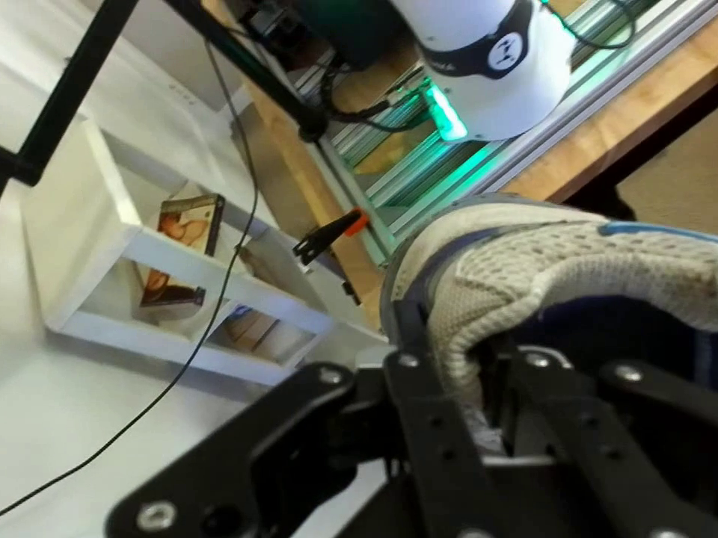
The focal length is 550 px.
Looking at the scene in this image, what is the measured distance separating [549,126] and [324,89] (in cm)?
31.6

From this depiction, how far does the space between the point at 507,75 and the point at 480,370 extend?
48.7 centimetres

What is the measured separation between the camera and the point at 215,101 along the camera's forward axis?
2.174 m

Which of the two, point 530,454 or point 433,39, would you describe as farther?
point 433,39

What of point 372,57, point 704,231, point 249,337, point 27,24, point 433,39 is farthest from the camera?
point 27,24

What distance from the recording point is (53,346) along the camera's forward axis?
0.802 metres

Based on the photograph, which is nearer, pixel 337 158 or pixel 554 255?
pixel 554 255

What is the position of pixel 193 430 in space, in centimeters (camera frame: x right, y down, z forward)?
(-27.7, 27.1, 90.9)

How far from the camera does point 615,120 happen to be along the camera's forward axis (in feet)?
2.039

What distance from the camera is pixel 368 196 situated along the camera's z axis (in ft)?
2.403

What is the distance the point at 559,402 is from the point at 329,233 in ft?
2.047

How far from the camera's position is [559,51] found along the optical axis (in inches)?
23.38

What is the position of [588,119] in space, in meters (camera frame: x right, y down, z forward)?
(0.261, -0.171, 0.634)

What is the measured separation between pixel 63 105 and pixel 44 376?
406 millimetres

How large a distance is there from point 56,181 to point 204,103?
1.365m

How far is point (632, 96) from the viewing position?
625 millimetres

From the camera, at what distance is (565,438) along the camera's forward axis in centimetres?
9.4

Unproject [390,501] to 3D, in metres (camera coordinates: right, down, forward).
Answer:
(0.005, 0.037, 0.088)

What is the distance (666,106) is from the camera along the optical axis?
0.610m

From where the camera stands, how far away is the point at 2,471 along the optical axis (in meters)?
0.625

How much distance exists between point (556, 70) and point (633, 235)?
511mm

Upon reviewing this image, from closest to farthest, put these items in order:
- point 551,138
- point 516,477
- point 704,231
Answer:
1. point 516,477
2. point 551,138
3. point 704,231
